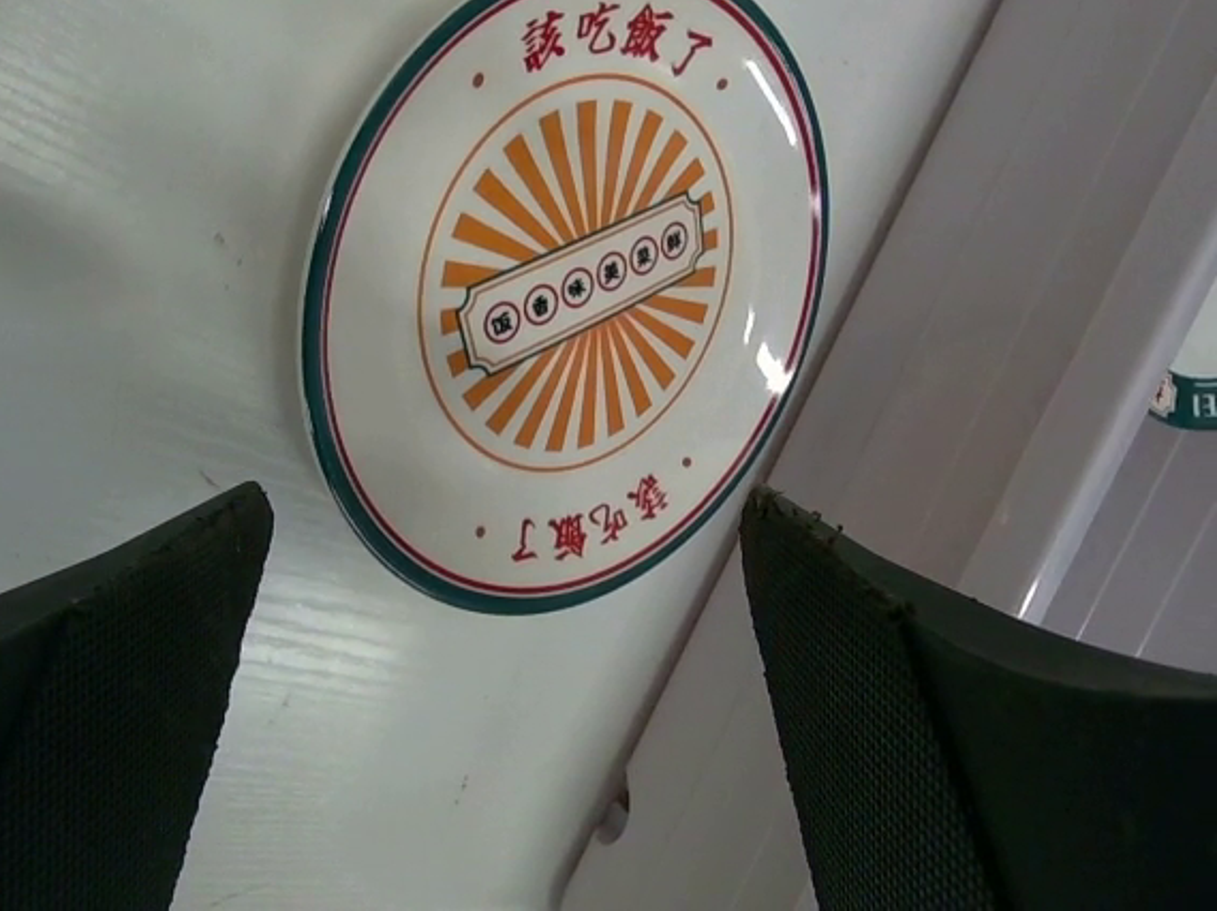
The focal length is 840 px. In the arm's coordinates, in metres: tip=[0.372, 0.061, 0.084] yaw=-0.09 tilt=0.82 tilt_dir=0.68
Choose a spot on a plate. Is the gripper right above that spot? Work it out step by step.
Plate: at (563, 281)
Spot straight below the gripper: (350, 406)
Error right in the picture ≈ 0.067 m
Error up in the picture ≈ 0.020 m
Picture right, in the arm's axes = (cos(yaw), sin(yaw)) = (cos(-0.09), sin(-0.09)) = (0.996, -0.090)
Picture up, in the arm's axes = (-sin(yaw), cos(yaw)) = (0.090, 0.996)
Move = error right × picture right + error up × picture up = 0.067 × (0.996, -0.090) + 0.020 × (0.090, 0.996) = (0.069, 0.014) m
Goal = tip + move = (0.372, 0.061) + (0.069, 0.014) = (0.441, 0.075) m
Length of the move = √(0.069² + 0.014²) = 0.070 m
Lined up (within 0.02 m)? 0.070 ≥ 0.02, so no
